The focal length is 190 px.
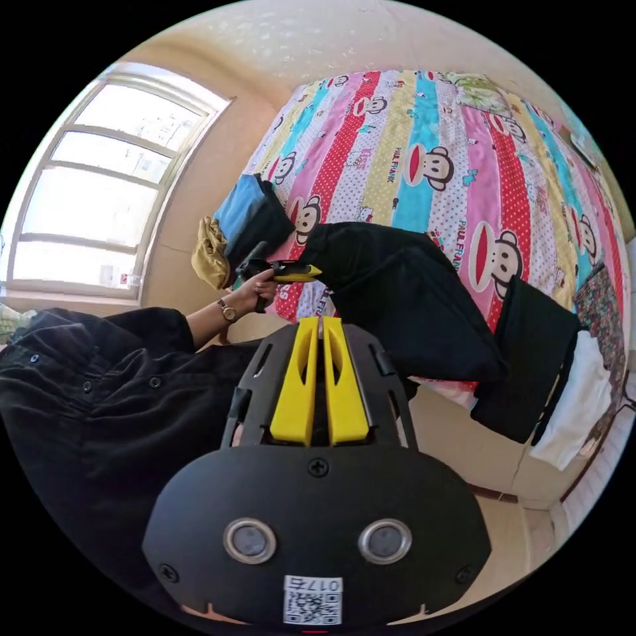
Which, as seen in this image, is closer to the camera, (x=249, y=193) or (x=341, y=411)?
(x=341, y=411)

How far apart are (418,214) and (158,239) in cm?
151.5

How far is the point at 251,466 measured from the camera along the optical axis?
0.043 meters

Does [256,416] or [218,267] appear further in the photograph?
[218,267]

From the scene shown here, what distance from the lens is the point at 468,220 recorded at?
35.1 cm

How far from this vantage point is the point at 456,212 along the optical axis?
367mm

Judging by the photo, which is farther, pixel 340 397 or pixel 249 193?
pixel 249 193

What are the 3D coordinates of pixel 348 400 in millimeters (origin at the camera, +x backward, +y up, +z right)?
(-70, -31, 13)

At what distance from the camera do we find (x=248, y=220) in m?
0.568

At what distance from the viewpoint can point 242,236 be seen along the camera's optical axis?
1.980 ft

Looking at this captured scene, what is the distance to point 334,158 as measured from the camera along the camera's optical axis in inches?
21.58

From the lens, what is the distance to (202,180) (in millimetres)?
963

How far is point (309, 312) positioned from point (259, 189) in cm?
46.7

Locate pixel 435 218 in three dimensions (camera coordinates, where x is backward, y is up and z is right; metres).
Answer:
(-0.399, 0.288, 0.327)

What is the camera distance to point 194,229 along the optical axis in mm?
1087

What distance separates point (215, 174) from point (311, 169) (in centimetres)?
96.7

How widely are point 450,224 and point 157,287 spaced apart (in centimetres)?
167.5

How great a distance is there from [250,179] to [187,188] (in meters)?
0.825

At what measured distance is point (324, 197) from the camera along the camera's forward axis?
56.4 centimetres

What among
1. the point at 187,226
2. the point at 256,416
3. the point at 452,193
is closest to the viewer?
the point at 256,416

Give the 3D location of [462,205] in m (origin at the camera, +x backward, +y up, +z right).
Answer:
(-0.354, 0.328, 0.407)

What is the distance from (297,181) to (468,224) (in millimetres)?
653

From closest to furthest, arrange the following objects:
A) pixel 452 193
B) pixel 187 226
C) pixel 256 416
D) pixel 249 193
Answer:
1. pixel 256 416
2. pixel 452 193
3. pixel 249 193
4. pixel 187 226
